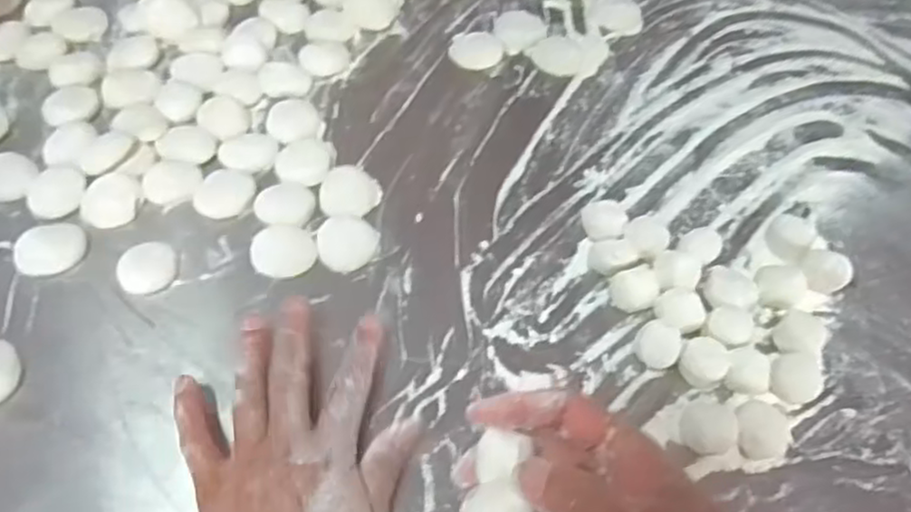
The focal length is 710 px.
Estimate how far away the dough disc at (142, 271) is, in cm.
43.9
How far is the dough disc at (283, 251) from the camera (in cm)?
44.8
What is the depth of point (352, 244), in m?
0.453
